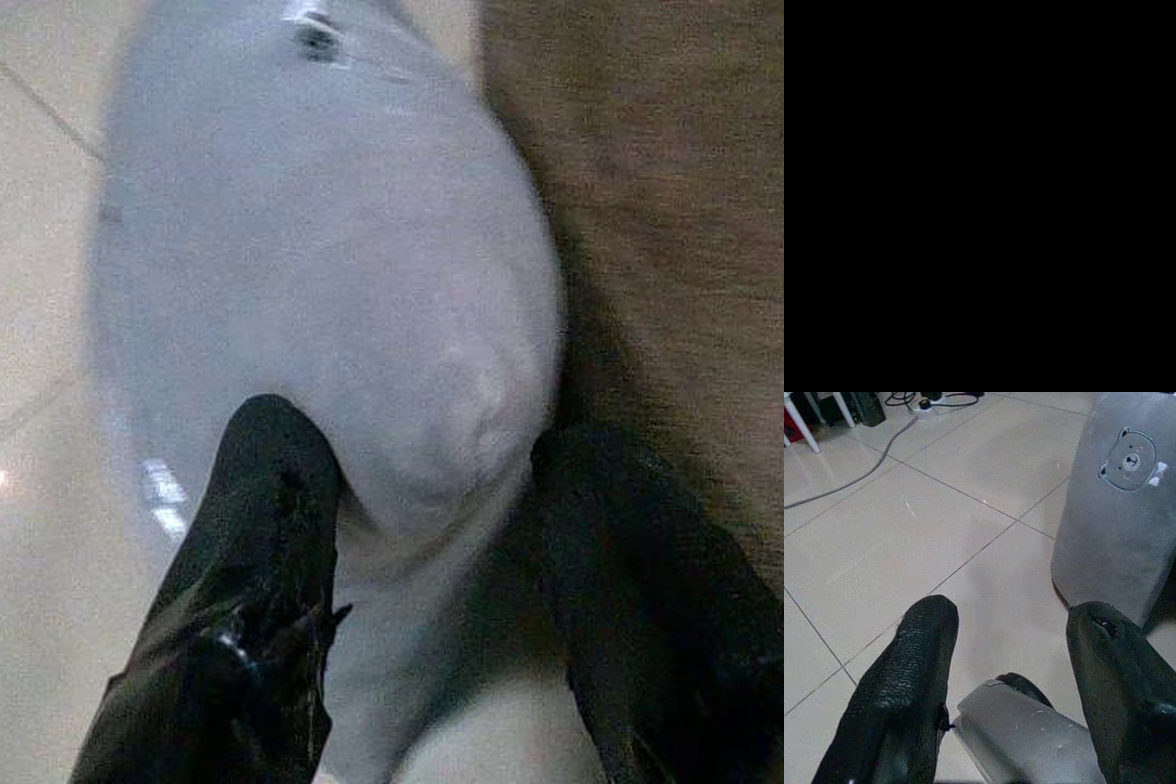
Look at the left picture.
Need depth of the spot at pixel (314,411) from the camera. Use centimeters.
about 9.1 cm

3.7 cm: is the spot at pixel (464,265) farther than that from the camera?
yes

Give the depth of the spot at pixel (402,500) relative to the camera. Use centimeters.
about 8.8 cm

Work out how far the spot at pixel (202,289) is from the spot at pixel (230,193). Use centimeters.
about 1.7 cm

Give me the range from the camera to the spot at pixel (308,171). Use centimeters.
about 10.3 cm

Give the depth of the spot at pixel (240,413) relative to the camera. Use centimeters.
about 9.4 cm

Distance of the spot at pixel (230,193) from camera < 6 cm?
no

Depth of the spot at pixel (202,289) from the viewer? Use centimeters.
about 11.2 cm

